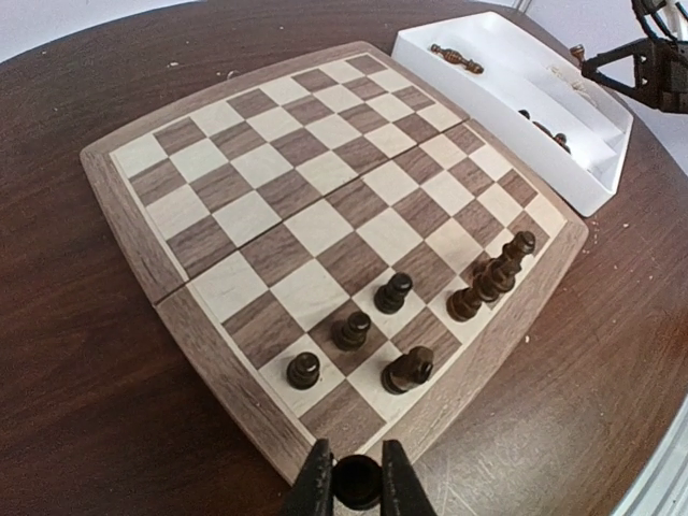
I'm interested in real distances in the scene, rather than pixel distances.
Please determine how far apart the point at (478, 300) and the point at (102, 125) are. 31.9 centimetres
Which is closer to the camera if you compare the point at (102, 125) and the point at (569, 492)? The point at (569, 492)
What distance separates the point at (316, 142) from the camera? 23.8 centimetres
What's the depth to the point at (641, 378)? 23.4 centimetres
